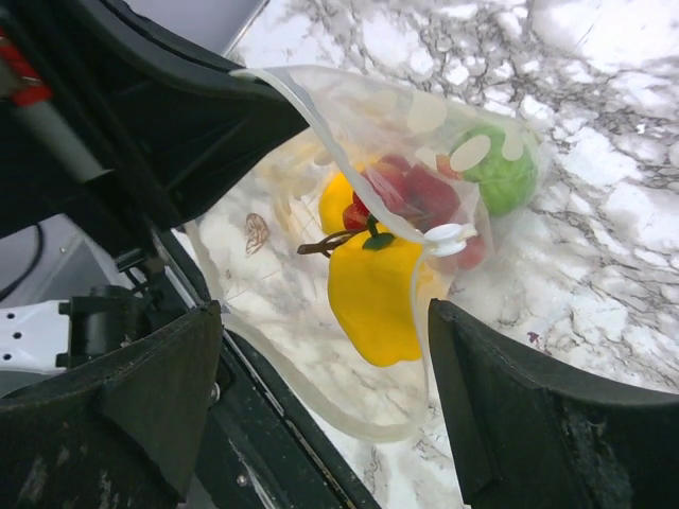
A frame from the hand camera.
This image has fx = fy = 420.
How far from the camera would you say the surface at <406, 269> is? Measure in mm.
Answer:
around 237 millimeters
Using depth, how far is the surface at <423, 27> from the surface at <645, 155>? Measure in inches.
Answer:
around 10.1 inches
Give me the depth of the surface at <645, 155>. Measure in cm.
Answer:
around 34.0 centimeters
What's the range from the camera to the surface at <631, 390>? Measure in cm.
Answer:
around 7.0 centimeters
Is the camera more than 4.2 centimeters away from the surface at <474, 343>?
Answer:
yes
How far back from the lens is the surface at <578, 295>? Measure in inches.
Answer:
around 13.5 inches
